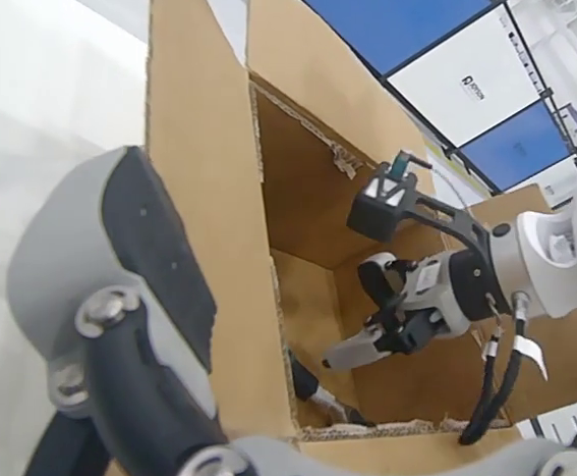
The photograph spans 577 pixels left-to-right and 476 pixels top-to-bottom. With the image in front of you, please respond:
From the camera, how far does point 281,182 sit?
0.45 m

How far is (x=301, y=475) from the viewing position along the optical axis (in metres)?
0.07

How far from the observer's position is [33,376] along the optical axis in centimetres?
32.6

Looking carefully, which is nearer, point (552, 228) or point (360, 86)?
point (552, 228)

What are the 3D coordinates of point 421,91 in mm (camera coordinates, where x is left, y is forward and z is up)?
(-1011, 3560, 1123)

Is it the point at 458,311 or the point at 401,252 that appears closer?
the point at 458,311

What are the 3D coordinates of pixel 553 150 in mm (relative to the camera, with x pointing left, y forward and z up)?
(-2665, 4497, 854)

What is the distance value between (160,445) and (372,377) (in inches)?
18.86

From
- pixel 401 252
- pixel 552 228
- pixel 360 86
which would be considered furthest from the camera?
pixel 401 252

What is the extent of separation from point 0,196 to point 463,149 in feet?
14.35

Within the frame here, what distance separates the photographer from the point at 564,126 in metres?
4.18

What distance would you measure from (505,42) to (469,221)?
11.338 ft

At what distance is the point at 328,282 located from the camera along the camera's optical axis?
592mm

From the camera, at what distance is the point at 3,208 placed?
0.35m

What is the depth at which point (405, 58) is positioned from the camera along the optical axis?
324.5cm

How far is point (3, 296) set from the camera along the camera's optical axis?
0.33 m

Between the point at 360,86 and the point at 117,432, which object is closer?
the point at 117,432

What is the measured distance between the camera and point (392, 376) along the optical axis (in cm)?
51.6

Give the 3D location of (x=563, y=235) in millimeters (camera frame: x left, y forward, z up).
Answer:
(-193, 320, -2)

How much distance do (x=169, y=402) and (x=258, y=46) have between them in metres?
0.32

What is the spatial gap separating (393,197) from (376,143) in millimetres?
146

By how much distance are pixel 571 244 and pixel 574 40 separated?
697.0 centimetres

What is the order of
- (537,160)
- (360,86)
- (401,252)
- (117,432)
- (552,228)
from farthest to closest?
(537,160) > (401,252) > (360,86) > (552,228) > (117,432)
